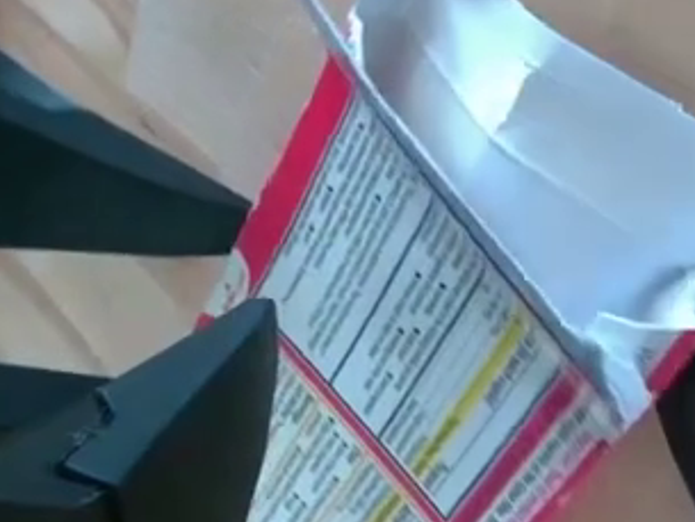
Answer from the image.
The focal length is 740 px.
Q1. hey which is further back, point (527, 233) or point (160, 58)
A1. Point (160, 58)

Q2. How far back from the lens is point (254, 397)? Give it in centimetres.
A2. About 9.4 centimeters

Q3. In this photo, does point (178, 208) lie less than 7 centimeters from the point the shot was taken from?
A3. No

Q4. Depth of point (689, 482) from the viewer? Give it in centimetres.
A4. About 9.3 centimeters

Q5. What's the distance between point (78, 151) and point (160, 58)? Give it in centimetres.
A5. About 6.0 centimeters

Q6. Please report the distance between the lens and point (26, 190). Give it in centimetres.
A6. About 12.7 centimeters

